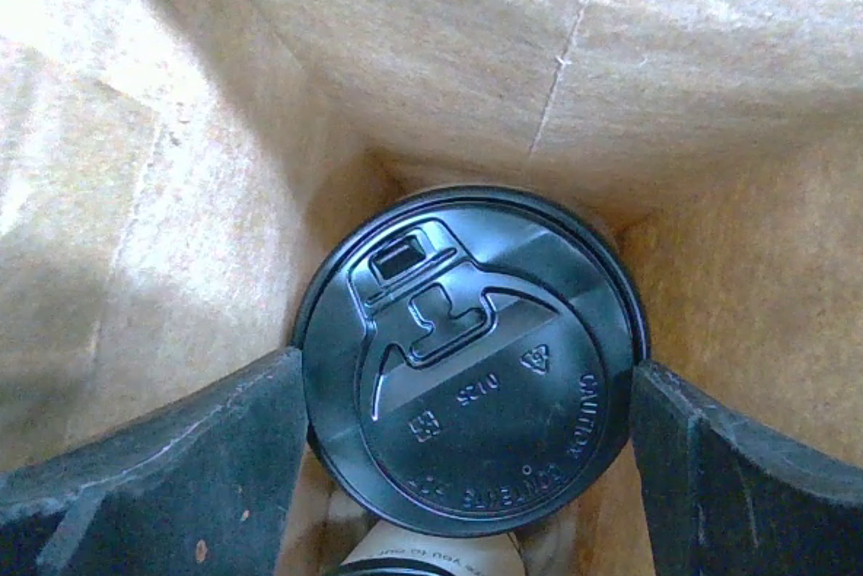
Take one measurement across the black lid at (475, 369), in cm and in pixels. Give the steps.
Physical span ≈ 7.7 cm
Edges: (448, 190), (500, 532)
Span in the image = √((500 - 448)² + (532 - 190)²) = 346 px
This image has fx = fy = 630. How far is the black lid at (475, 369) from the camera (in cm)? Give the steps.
Depth = focal length × physical span / span in the image = 630 × 7.7 / 346 = 14.0 cm
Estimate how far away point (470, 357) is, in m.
0.138
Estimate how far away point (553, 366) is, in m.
0.139
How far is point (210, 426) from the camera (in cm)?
9.0
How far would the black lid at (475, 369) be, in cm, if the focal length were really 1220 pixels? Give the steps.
Depth = focal length × physical span / span in the image = 1220 × 7.7 / 346 = 27.2 cm
